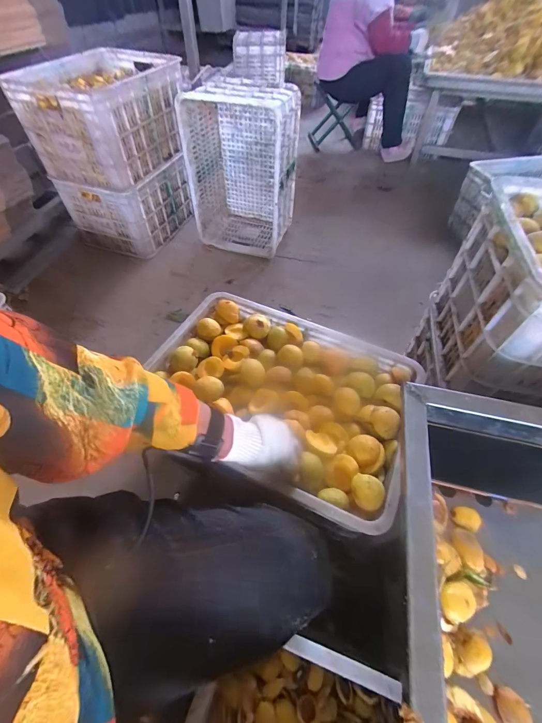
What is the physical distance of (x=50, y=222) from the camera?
1.366m

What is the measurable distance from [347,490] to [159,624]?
12.67 inches

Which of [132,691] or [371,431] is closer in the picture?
[132,691]

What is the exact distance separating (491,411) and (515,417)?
1.01 inches

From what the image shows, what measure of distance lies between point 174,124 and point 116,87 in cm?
25.6

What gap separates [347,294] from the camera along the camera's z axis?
115.1 cm

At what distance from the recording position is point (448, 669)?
0.249 meters

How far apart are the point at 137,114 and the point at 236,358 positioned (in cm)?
101.5

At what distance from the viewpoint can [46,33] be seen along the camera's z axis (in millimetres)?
1145

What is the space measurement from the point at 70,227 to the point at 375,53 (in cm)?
192.9

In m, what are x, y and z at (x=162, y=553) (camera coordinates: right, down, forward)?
(-0.112, 0.198, 0.308)

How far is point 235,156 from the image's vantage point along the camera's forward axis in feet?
4.335

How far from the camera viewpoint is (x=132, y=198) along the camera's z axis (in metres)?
1.093

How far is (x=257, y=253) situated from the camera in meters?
1.331

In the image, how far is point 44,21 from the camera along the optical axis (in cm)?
113.2

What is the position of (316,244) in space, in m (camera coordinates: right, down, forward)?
(0.209, -0.532, 1.356)

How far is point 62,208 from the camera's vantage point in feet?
4.416

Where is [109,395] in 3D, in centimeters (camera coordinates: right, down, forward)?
(-15.6, 3.3, 28.8)

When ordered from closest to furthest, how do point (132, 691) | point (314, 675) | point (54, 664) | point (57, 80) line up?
1. point (54, 664)
2. point (132, 691)
3. point (314, 675)
4. point (57, 80)

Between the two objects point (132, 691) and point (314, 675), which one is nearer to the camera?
point (132, 691)

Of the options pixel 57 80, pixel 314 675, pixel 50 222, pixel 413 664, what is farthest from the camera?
pixel 50 222

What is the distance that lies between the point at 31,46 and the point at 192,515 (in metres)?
1.891

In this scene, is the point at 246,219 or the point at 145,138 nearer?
the point at 145,138
